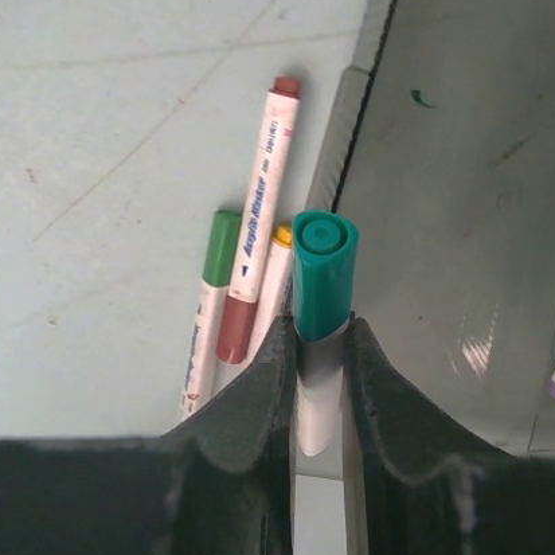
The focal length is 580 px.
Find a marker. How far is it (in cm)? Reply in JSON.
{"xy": [262, 194], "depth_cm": 23.2}
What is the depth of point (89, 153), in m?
0.23
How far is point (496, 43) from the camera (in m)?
0.23
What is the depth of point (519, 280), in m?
0.27
